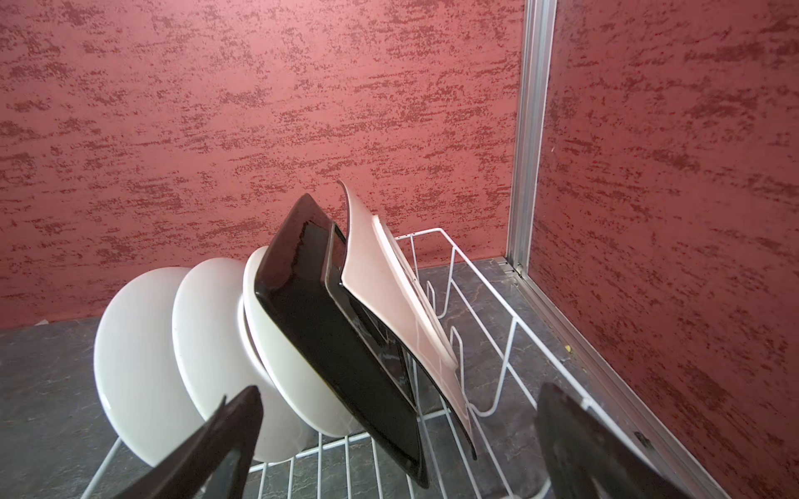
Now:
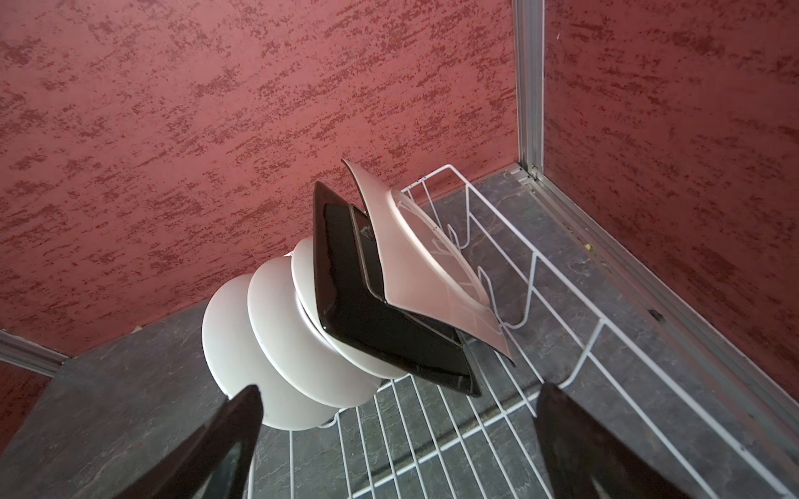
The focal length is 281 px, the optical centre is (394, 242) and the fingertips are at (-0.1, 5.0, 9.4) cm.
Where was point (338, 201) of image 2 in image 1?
[322, 220]
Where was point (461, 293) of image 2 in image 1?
[431, 333]
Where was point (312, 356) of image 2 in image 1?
[231, 368]
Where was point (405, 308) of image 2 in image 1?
[365, 305]
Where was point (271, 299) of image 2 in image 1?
[210, 289]
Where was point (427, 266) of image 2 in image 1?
[399, 288]
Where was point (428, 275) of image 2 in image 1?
[398, 297]
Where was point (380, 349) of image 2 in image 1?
[323, 365]
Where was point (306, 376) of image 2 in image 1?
[213, 389]
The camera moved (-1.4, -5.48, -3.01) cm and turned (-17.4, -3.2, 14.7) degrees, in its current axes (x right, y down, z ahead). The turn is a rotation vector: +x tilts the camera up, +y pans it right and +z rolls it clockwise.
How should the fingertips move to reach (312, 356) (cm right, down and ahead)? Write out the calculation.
Same point in image 1: (231, 368)
Lens distortion: small
Without the rotation = (231, 368) rotated by (17.4, 3.2, -14.7) degrees = (288, 304)
Parallax in y = 304 - 356 = -52 px
Pixels from centre = 304 - 242 = 62 px
Depth = (focal length · move down - pixels from centre · move ahead) / parallax = (281 · (-5.48) - 62 · (-3.01)) / (-52) = (-1539.88 - (-186.62)) / (-52) = -1353.26 / (-52) = 26.0 cm
Right of the camera ≈ -7.6 cm
Down from the camera ≈ 9.9 cm
From the fingertips = (right, down, depth) - fingertips = (-7.6, 9.9, 26.0) - (-0.1, 5.0, 9.4) = (-7.5, 4.9, 16.6) cm
If I closed now, would that point be between the fingertips? no
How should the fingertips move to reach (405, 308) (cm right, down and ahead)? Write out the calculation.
Same point in image 1: (365, 305)
Lens distortion: small
Without the rotation = (365, 305) rotated by (17.4, 3.2, -14.7) degrees = (387, 223)
Parallax in y = 223 - 308 = -85 px
Pixels from centre = 223 - 242 = -19 px
Depth = (focal length · move down - pixels from centre · move ahead) / parallax = (281 · (-5.48) - (-19) · (-3.01)) / (-85) = (-1539.88 - 57.19) / (-85) = -1597.07 / (-85) = 18.8 cm
Right of the camera ≈ 0.7 cm
Down from the camera ≈ 4.1 cm
From the fingertips = (right, down, depth) - fingertips = (0.7, 4.1, 18.8) - (-0.1, 5.0, 9.4) = (0.8, -0.9, 9.4) cm
If I closed now, would that point be between the fingertips? no
